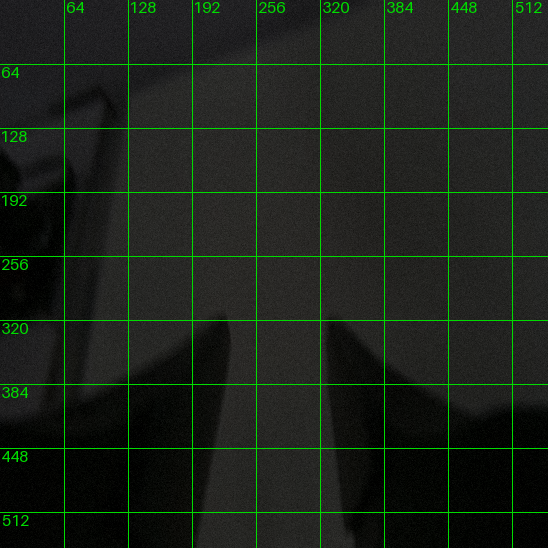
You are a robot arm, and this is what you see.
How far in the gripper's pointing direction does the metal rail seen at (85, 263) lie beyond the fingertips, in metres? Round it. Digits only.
0.25
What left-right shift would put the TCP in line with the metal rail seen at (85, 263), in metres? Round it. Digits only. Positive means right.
-0.24
